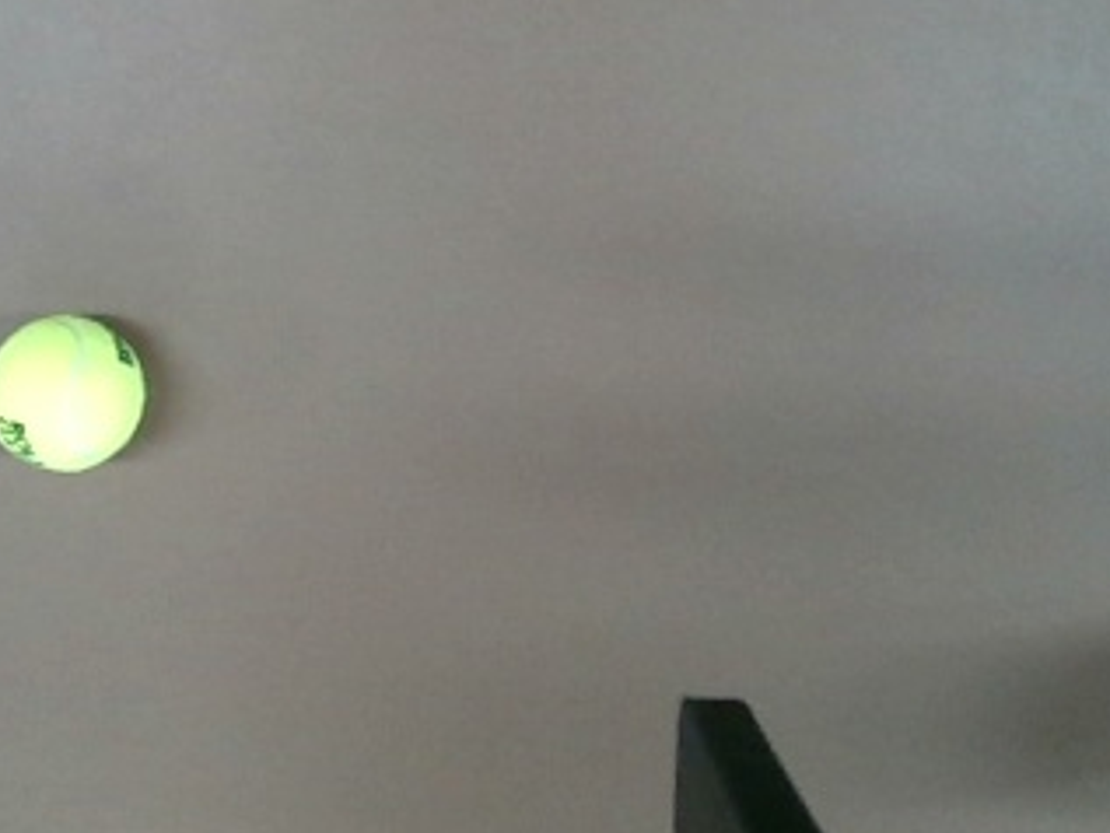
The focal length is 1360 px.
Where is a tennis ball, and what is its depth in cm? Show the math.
Position in the image: (64, 386)
Endpoints: (66, 316), (66, 470)
Span in pixels = 470 − 316 = 154 px
Actual span ≈ 6.6 cm
Depth = focal length × actual span / span in pixels = 1360 × 6.6 / 154 = 58.3 cm
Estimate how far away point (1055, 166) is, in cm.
61.4
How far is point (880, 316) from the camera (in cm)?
62.3
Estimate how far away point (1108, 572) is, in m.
0.634
